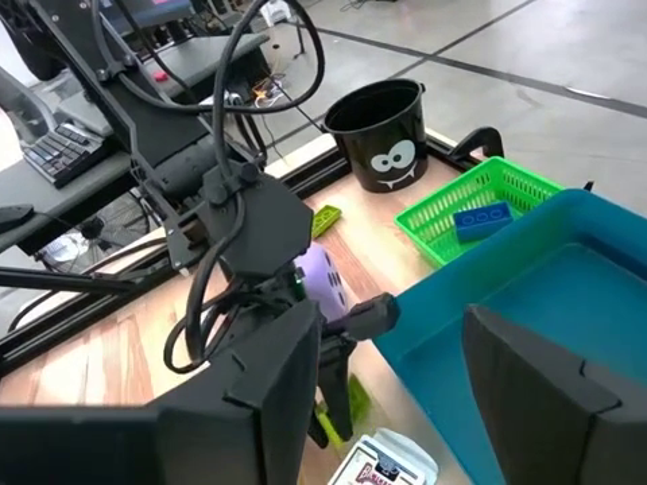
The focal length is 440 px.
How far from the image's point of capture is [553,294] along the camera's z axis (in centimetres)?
41.4

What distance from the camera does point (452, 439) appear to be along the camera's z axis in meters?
0.356

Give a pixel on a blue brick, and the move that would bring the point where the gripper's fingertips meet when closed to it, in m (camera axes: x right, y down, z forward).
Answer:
(479, 214), offset (0.155, -0.049, 0.367)

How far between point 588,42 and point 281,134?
2.016 metres

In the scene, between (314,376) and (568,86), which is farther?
(568,86)

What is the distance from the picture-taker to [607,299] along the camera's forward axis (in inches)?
15.24

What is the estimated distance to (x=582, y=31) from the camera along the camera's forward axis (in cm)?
265.6

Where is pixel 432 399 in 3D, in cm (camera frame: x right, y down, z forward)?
(9.8, 14.2, 38.9)

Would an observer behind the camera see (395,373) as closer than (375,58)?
Yes

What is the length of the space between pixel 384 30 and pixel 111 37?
13.683ft

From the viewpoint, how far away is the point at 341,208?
2.179 ft

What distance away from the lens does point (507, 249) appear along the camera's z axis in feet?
1.390

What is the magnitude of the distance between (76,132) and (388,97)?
90.2cm

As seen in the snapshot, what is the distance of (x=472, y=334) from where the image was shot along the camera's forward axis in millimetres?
96

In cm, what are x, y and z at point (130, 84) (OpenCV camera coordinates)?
(-14.8, -12.2, 34.5)

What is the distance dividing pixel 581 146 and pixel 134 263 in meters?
1.923

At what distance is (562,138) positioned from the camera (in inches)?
78.13

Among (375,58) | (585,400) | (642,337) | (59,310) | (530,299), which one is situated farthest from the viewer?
(375,58)
